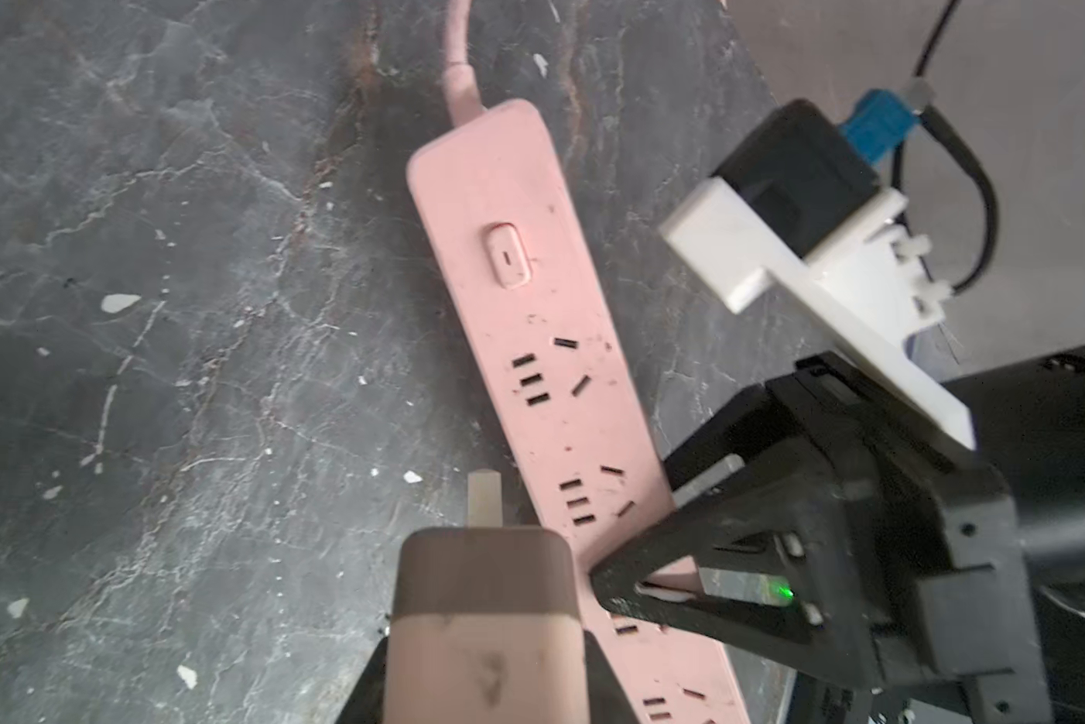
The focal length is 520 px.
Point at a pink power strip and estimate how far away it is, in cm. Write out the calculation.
Position in the image: (485, 177)
Opposite edges: (522, 474), (648, 431)
Span in the image = √((648 − 522)² + (474 − 431)²) = 133 px
Actual span ≈ 4.2 cm
Depth = focal length × actual span ÷ span in the image = 520 × 4.2 ÷ 133 = 16.4 cm
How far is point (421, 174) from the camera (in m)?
0.152
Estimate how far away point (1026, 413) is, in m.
0.134
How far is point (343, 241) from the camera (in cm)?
18.6
